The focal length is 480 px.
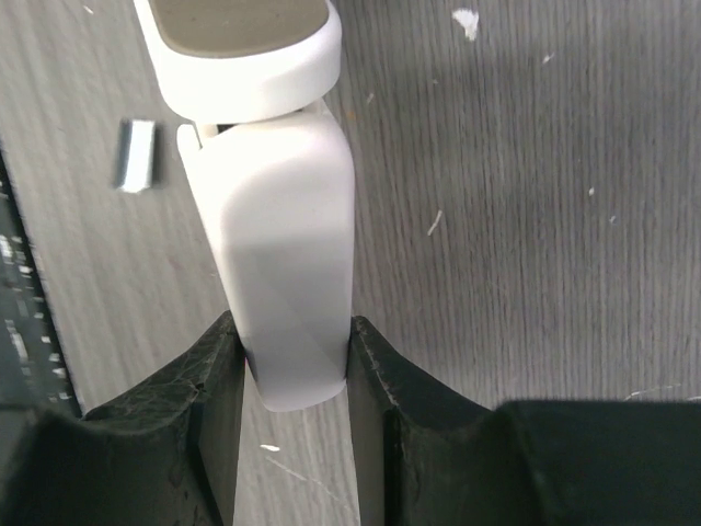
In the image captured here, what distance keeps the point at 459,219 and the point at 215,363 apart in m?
0.11

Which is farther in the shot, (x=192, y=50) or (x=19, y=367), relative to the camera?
(x=19, y=367)

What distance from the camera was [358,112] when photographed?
0.17 meters

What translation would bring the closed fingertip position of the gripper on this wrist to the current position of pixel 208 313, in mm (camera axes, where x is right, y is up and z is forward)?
(-44, -2, 49)

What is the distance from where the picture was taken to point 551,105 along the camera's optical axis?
15.8 centimetres

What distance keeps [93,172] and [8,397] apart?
0.13 meters

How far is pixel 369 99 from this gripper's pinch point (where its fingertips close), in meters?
0.08

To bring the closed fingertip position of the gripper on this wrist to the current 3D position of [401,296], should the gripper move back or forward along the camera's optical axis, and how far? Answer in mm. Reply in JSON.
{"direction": "forward", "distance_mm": 35}

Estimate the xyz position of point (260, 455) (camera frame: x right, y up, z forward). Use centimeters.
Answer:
(-4.2, -8.9, 21.4)

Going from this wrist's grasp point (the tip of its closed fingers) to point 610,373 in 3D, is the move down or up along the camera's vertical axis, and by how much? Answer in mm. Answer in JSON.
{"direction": "down", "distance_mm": 20}

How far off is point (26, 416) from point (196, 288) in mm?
166

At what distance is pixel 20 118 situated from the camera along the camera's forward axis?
185 millimetres

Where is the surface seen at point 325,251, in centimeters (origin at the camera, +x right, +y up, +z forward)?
(-0.5, 0.2, 9.8)

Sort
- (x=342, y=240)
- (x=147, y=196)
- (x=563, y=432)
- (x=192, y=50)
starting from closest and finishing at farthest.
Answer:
(x=563, y=432), (x=192, y=50), (x=342, y=240), (x=147, y=196)

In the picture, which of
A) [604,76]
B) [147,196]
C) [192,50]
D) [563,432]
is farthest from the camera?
[147,196]

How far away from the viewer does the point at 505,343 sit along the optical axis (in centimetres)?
18.2

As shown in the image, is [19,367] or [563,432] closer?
[563,432]

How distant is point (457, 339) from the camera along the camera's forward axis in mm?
184

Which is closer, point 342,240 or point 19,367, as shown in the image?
point 342,240

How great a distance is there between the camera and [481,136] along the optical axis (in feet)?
0.54

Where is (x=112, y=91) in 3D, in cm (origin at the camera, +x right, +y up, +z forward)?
(-9.3, 6.7, 17.6)

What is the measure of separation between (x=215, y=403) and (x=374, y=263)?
10.1cm

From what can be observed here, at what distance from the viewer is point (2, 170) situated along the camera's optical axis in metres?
0.19

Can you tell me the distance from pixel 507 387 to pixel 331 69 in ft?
0.49

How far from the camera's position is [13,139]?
7.41 inches

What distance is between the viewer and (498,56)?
0.16 meters

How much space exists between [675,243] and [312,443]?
0.511 feet
